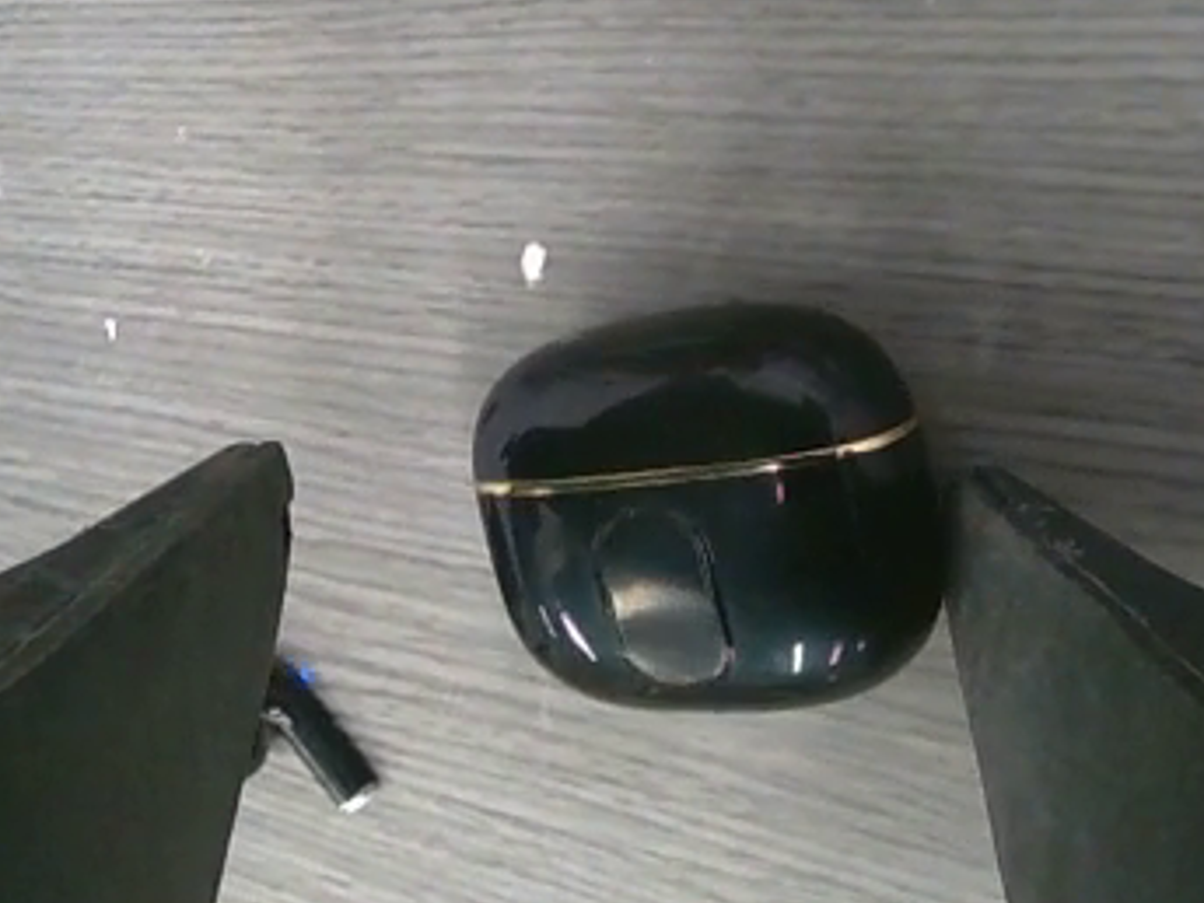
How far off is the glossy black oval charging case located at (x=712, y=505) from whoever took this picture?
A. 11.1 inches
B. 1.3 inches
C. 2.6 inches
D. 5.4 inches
D

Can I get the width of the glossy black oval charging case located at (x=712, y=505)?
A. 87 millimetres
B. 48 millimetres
B

